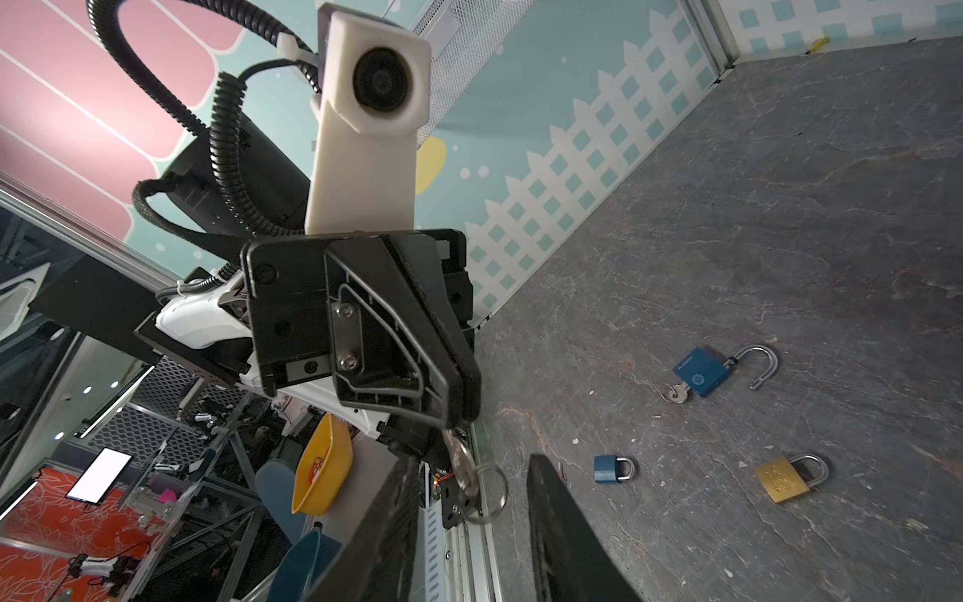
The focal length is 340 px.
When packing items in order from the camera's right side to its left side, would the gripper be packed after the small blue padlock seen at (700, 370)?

Yes

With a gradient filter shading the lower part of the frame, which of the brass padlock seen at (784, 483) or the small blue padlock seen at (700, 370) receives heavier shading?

The brass padlock

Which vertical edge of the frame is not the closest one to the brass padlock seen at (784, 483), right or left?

Left

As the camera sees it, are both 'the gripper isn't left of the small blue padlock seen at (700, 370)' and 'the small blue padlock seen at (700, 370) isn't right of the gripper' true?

No

